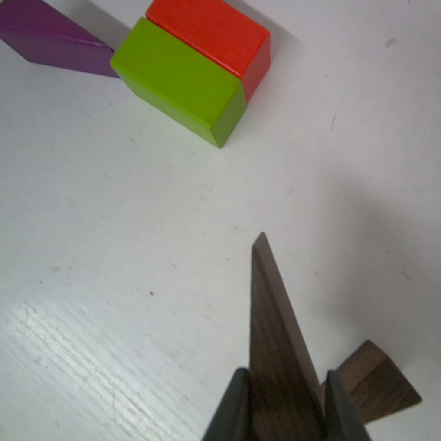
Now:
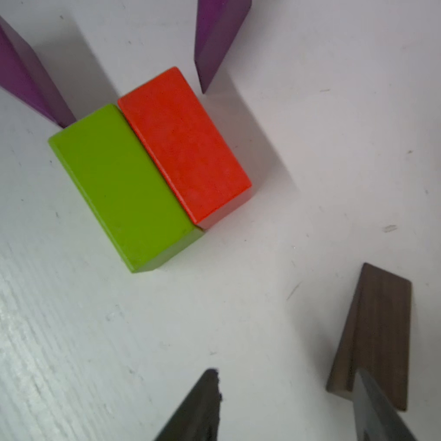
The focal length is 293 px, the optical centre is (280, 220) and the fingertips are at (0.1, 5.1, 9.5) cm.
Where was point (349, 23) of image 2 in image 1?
out of view
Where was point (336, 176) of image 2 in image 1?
[330, 20]
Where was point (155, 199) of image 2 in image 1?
[204, 71]
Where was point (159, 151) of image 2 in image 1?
[190, 35]
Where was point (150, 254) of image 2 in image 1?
[218, 112]
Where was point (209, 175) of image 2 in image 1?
[235, 37]
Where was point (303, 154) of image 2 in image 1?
[297, 14]
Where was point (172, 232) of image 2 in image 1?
[226, 89]
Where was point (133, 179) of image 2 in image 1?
[182, 63]
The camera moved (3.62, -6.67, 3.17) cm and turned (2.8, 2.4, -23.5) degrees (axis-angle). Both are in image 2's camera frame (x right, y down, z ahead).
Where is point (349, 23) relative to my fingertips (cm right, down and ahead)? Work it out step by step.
Same point in image 1: out of view, so can't triangulate
Depth by eye ≈ 17.6 cm
Right of the camera ≈ 4.1 cm
Down from the camera ≈ -11.1 cm
Offset = (right, down, depth) - fingertips = (4.1, -11.1, 17.6) - (0.1, 5.1, 9.5) = (4.0, -16.2, 8.1) cm
Between the fingers? no
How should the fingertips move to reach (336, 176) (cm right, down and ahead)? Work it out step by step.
Same point in image 1: (330, 20)
Lens distortion: small, but non-square pixels can throw off triangulation
Depth by eye ≈ 16.3 cm
Right of the camera = (x - centre x) · depth / focal length = (336 - 280) · 16.3 / 293 = 3.1 cm
Down from the camera = (y - centre y) · depth / focal length = (176 - 220) · 16.3 / 293 = -2.4 cm
Offset = (right, down, depth) - fingertips = (3.1, -2.4, 16.3) - (0.1, 5.1, 9.5) = (3.0, -7.5, 6.8) cm
Between the fingers? no
